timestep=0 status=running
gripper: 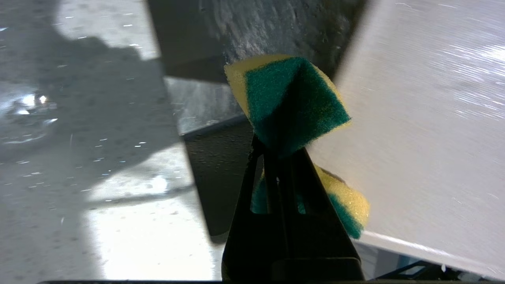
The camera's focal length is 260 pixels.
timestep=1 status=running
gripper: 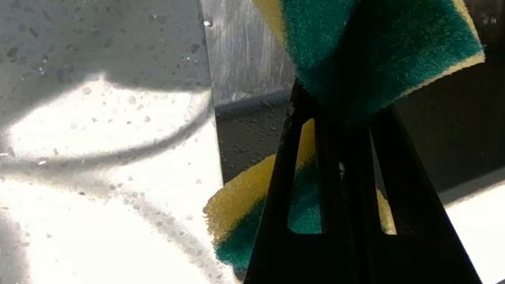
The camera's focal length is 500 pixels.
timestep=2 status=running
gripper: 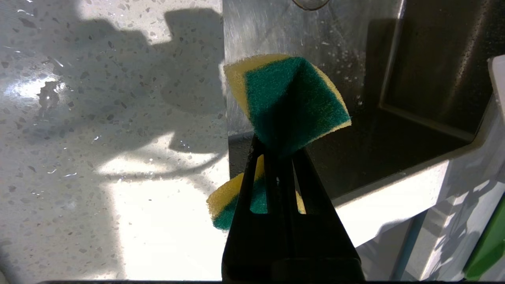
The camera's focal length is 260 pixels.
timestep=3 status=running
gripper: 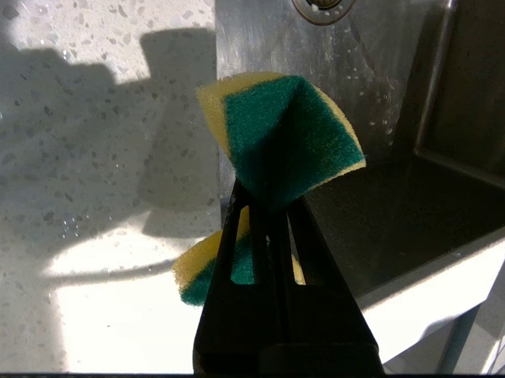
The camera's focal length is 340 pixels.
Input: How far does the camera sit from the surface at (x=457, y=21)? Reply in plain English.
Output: Seen from the camera, the surface at (x=457, y=21) lies at a depth of 0.510 m.
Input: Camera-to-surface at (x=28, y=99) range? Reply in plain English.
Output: The distance between the camera and the surface at (x=28, y=99) comes out to 0.113 m.
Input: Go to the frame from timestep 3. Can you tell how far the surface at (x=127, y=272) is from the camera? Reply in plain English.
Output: Relative to the camera, the surface at (x=127, y=272) sits at a depth of 0.158 m.
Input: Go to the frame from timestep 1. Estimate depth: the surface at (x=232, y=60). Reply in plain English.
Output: The z-distance from the camera to the surface at (x=232, y=60) is 0.464 m.
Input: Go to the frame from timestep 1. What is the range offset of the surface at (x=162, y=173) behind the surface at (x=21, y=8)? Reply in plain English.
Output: Depth-wise, the surface at (x=162, y=173) exceeds the surface at (x=21, y=8) by 0.048 m.
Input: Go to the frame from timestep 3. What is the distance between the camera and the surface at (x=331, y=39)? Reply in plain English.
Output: From the lens, the surface at (x=331, y=39) is about 0.441 m away.
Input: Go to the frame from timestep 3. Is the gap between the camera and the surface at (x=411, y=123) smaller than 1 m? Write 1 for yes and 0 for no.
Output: 1
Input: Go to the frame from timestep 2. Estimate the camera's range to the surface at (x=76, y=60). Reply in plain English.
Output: Along the camera's viewing axis, the surface at (x=76, y=60) is 0.136 m out.
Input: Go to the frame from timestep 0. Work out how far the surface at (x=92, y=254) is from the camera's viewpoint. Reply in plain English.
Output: The z-distance from the camera to the surface at (x=92, y=254) is 0.169 m.
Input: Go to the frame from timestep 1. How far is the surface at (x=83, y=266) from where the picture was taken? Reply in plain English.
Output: Seen from the camera, the surface at (x=83, y=266) lies at a depth of 0.239 m.
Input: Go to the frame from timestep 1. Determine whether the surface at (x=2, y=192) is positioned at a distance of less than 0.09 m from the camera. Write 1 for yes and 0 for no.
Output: 0
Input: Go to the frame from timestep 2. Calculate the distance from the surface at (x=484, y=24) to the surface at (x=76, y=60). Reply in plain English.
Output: Measured in 3D, the distance from the surface at (x=484, y=24) to the surface at (x=76, y=60) is 0.582 m.
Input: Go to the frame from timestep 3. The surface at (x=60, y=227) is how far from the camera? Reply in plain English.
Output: Relative to the camera, the surface at (x=60, y=227) sits at a depth of 0.135 m.
